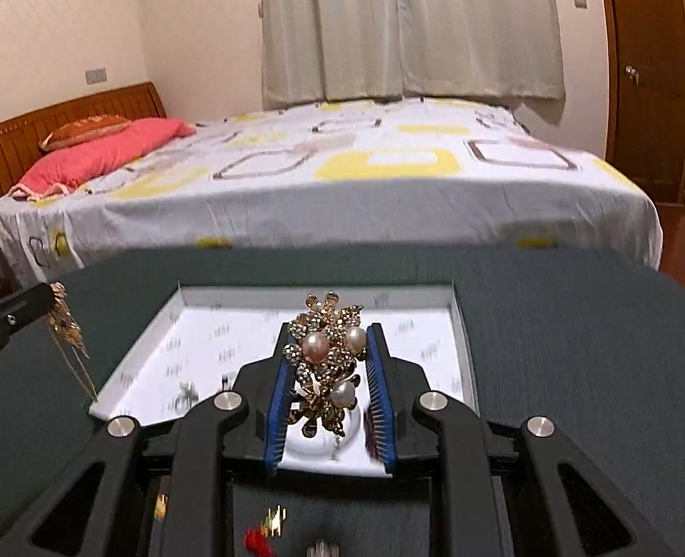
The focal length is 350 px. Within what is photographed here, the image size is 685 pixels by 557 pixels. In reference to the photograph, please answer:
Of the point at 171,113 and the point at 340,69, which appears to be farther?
the point at 171,113

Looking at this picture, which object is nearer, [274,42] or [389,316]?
[389,316]

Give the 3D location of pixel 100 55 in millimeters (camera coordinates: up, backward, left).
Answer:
(1271, -1394, 1425)

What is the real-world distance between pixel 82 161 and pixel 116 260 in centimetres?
75.5

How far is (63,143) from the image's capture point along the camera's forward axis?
1.047 m

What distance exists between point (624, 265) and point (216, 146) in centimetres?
118.0

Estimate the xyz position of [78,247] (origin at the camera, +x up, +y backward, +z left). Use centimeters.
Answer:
(6.4, -72.7, 68.4)

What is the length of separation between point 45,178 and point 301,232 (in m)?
1.169

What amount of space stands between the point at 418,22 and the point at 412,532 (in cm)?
189.8

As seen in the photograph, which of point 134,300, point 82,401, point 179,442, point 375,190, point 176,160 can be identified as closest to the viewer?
point 179,442

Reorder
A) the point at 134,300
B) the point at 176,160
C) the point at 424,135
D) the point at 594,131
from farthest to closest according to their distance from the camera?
the point at 594,131
the point at 176,160
the point at 424,135
the point at 134,300

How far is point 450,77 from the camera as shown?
4.946ft

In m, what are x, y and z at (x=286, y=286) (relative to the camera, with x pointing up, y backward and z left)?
(-0.009, -0.386, 0.062)

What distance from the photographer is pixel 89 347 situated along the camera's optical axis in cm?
36.4

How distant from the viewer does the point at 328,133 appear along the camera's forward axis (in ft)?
3.175

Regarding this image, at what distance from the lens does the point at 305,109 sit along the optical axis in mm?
1624

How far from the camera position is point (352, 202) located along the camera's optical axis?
55.2 centimetres

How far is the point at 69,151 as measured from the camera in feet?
3.354

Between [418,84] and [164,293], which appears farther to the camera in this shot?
[418,84]

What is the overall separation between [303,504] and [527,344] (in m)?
0.251

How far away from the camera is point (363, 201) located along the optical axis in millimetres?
548

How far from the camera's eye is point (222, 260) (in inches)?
21.82

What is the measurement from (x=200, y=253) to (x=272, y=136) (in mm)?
635
